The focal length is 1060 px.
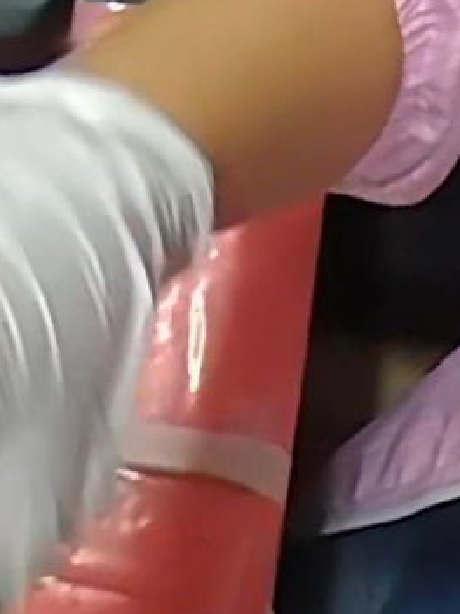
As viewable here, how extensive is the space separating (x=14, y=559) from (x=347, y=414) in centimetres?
47.9

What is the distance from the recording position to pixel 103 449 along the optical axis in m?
0.17

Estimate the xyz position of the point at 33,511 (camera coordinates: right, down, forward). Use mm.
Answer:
(-29, 31, 158)

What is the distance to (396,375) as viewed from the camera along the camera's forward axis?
62.5cm

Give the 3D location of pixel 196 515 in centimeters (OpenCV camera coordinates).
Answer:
(-1.0, 6.1, 31.5)

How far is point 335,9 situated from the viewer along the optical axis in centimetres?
26.5

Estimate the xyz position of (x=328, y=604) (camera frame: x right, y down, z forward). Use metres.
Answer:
(0.037, 0.113, 0.412)

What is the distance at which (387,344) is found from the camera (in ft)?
2.05

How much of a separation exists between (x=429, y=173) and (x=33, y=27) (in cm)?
18.5

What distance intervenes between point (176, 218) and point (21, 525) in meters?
0.07

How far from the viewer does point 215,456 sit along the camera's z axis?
331 millimetres

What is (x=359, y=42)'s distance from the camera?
0.27 m

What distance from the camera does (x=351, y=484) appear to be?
388 millimetres

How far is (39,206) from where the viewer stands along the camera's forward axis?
6.77 inches

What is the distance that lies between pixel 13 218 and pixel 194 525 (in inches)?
6.57

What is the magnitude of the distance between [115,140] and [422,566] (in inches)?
9.67

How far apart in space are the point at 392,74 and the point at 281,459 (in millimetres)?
126

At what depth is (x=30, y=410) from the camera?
0.15 m
